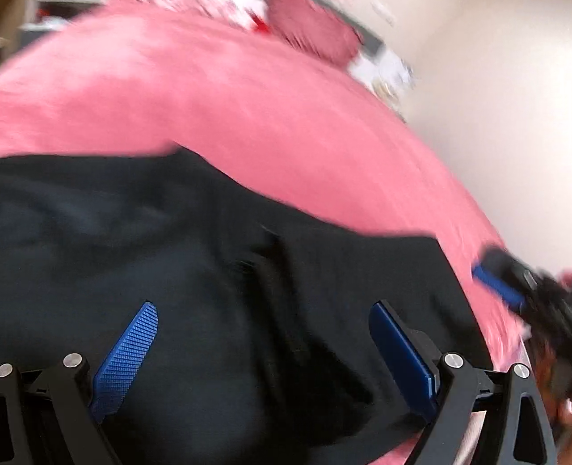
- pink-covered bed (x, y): column 220, row 100
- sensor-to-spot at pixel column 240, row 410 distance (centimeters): 11.9
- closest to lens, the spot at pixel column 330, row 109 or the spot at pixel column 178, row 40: spot at pixel column 178, row 40
